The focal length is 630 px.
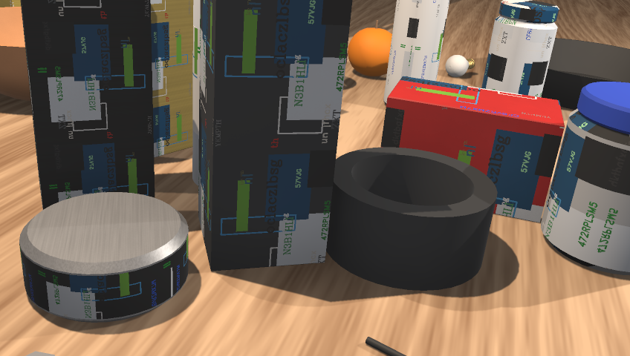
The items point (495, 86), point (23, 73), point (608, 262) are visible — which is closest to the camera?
point (608, 262)

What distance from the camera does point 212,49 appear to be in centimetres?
31.9

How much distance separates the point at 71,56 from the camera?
356mm

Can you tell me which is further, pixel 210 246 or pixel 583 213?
pixel 583 213

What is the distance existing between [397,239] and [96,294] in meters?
0.16

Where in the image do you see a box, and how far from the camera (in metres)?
(481, 136), 0.445 metres

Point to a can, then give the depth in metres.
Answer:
(104, 256), 0.306 metres

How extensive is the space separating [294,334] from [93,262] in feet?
0.34

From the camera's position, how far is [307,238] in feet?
1.22

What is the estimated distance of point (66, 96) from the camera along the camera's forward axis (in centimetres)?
36.3

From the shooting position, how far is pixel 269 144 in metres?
0.34

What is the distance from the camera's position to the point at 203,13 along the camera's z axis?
13.79 inches

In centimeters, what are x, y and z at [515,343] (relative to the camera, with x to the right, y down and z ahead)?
(10.4, 8.6, 32.7)

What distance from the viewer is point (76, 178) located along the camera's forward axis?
0.39m

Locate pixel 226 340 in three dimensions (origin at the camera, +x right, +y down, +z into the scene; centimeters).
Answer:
(-4.3, 8.0, 31.0)

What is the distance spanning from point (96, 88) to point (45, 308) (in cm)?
13.0

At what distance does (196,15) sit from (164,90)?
0.297 ft

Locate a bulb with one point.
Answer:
(458, 65)

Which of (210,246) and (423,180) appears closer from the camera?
(210,246)

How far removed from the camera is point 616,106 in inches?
14.48
